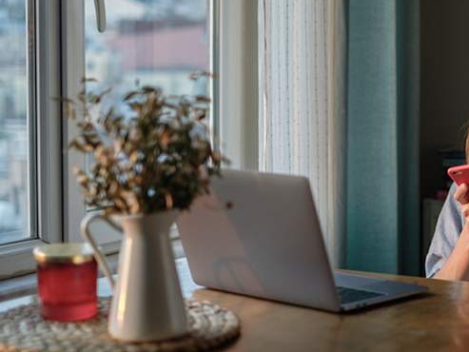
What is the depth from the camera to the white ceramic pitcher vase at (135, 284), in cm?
114.4
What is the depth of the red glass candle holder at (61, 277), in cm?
123.6
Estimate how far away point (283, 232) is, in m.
1.33
